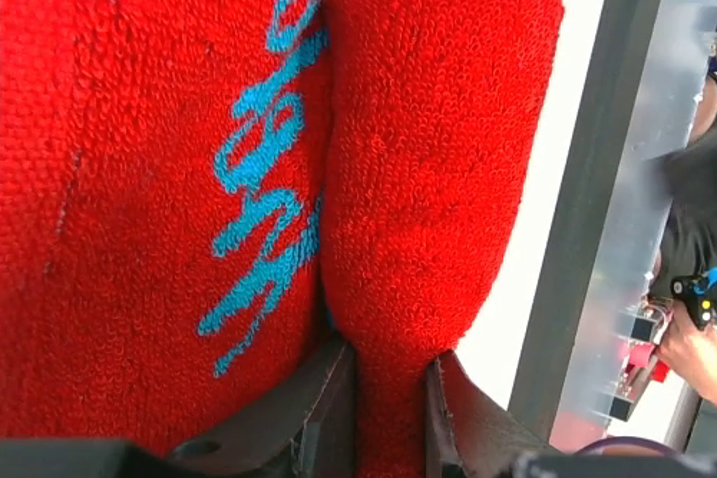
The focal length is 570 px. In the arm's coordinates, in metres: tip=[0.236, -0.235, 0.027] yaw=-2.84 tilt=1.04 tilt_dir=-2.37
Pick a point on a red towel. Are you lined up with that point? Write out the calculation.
Red towel: pixel (445, 46)
Where the gripper would land if lowered straight down: (345, 326)
Gap right in the image ≈ -0.001 m
Gap up in the image ≈ 0.075 m
Image right, in the arm's axes = (cos(yaw), sin(yaw)) = (cos(-2.84), sin(-2.84)) = (-0.955, -0.297)
Image up, in the arm's axes = (-sin(yaw), cos(yaw)) = (0.297, -0.955)
Move = gap right * image right + gap up * image up = -0.001 * (-0.955, -0.297) + 0.075 * (0.297, -0.955) = (0.023, -0.071) m
Goal = tip + move = (0.236, -0.235) + (0.023, -0.071) = (0.259, -0.306) m
Distance to move = sqrt(0.023^2 + (-0.071)^2) = 0.075 m
Lined up (within 0.02 m)? 0.075 >= 0.02, so no
